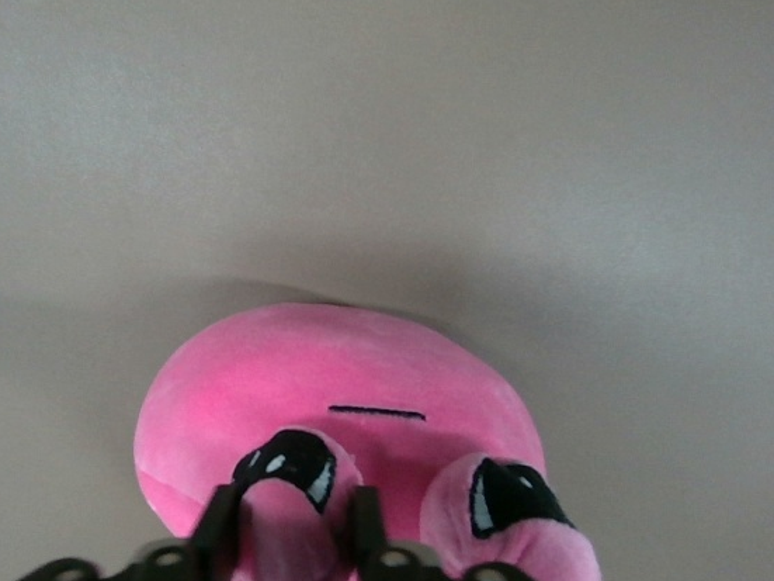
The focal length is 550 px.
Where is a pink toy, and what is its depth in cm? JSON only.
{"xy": [301, 403], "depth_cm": 19.9}
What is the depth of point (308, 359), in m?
0.210
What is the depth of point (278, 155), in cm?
29.2
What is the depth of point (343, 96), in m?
0.287
